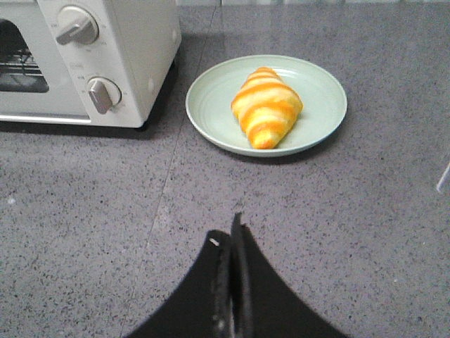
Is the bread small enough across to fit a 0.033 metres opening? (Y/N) N
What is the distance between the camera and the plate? roughly 0.465 metres
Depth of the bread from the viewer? roughly 0.386 metres
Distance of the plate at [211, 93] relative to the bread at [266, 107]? roughly 0.105 metres
